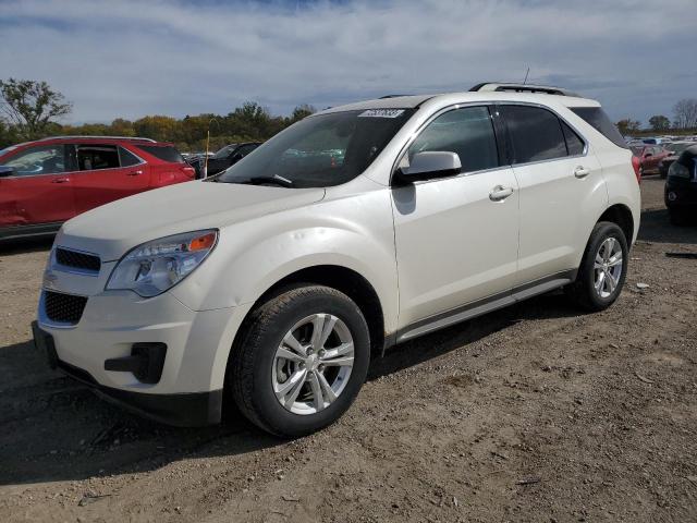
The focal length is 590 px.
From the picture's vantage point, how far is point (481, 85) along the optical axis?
445 centimetres

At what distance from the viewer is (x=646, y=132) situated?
248ft

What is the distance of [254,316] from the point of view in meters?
2.78

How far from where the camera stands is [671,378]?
367cm

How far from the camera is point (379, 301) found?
326cm

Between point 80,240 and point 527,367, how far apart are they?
2.83 m

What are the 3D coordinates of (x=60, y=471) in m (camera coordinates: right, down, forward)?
(-1.38, 1.00, 2.82)

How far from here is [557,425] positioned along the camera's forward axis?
3.13 metres

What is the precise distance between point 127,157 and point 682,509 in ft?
28.7

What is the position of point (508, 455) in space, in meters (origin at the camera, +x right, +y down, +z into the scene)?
(0.77, 0.94, 2.85)

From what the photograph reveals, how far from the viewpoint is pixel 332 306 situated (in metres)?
2.98

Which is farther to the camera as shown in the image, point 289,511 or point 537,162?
point 537,162

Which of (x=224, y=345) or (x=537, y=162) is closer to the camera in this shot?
(x=224, y=345)

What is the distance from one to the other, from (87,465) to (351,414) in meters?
1.36

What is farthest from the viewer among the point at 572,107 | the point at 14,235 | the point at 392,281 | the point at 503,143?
the point at 14,235

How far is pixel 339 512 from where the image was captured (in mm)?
2455

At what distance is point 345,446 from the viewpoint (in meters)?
2.98

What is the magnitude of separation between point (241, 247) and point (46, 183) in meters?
6.82

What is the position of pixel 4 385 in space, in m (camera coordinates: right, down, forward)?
(-2.18, 0.78, 3.73)

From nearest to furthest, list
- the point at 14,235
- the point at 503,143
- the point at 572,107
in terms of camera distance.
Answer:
the point at 503,143 < the point at 572,107 < the point at 14,235

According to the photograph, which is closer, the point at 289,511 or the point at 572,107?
the point at 289,511

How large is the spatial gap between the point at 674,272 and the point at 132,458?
226 inches

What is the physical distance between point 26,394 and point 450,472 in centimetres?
259
